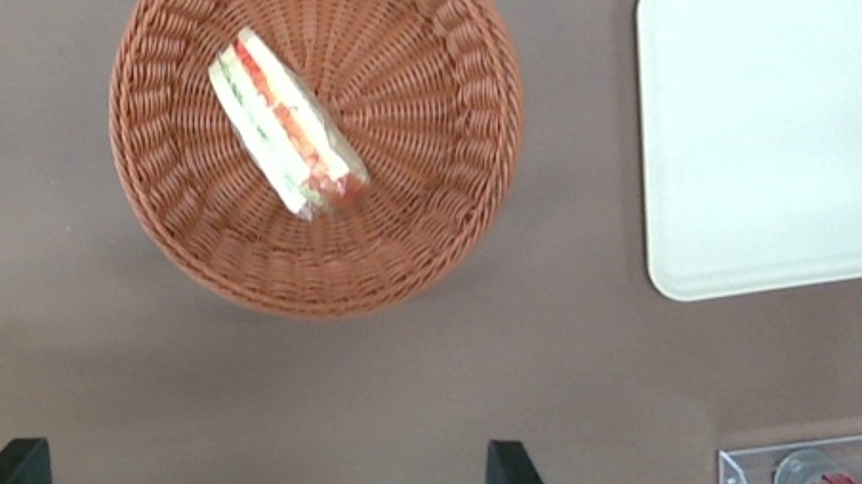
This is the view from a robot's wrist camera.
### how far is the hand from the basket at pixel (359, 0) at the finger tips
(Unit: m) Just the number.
0.439

